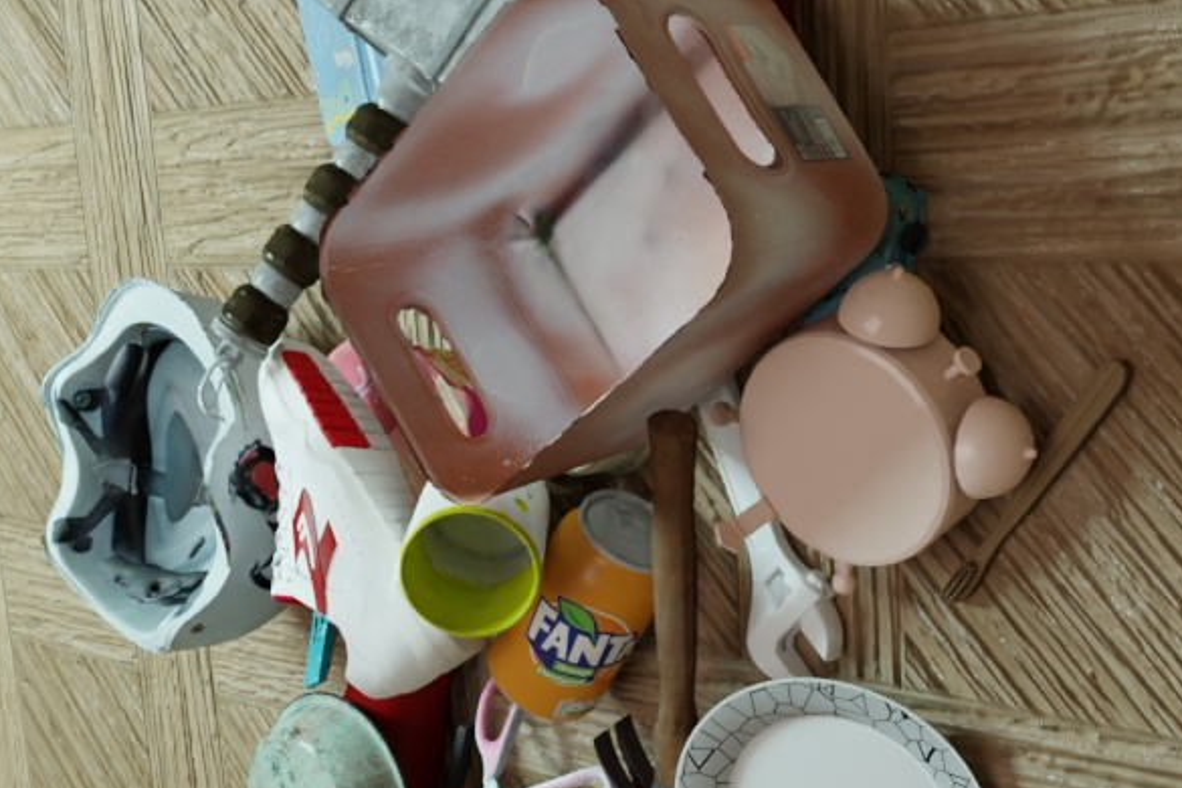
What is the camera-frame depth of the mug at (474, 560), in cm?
110.1
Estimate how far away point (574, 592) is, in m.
1.115
